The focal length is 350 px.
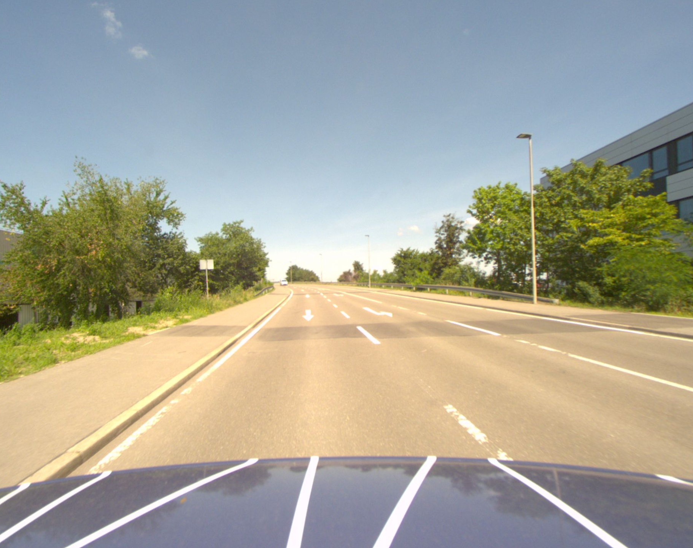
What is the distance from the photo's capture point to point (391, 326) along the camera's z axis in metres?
12.5

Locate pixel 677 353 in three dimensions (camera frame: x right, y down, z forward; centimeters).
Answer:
(655, 161, 754)

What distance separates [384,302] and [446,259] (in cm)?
1201

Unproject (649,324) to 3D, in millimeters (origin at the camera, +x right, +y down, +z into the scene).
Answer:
(8695, 1487, 10868)

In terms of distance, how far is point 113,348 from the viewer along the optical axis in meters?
7.60

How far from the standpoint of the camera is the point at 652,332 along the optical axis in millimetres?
9471

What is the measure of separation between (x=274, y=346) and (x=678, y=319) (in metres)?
12.4

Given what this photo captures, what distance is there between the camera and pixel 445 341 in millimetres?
9235

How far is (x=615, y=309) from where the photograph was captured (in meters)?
14.6

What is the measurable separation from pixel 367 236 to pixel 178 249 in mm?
38784

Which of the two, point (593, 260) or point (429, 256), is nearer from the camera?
point (593, 260)

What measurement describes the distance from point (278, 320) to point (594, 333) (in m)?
10.8

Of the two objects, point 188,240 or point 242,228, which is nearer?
point 188,240

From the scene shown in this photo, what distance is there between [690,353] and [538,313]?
6.93m

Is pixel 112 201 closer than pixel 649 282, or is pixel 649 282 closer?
pixel 112 201

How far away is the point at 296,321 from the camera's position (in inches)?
568

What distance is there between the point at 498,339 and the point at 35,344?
1202cm

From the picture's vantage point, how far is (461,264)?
3522 cm

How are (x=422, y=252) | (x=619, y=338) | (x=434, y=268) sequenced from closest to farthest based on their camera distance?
(x=619, y=338) < (x=434, y=268) < (x=422, y=252)

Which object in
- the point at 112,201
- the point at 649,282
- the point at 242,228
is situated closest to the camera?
the point at 112,201

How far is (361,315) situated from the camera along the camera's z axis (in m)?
16.5

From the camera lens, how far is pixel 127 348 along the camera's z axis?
796 cm

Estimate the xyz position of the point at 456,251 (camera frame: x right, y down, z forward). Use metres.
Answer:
(10.41, -2.14, 34.80)
